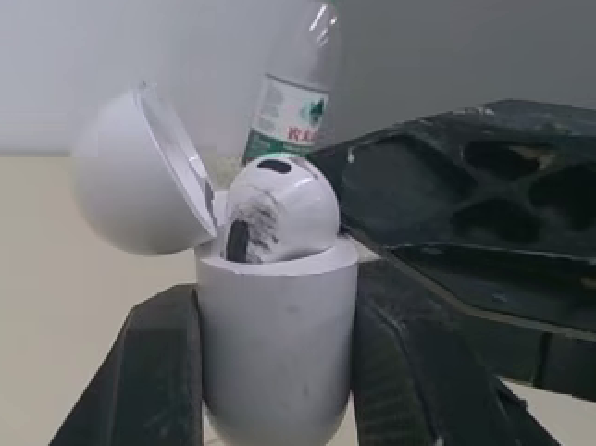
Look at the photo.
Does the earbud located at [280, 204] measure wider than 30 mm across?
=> nope
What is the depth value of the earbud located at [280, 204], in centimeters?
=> 8.3 cm
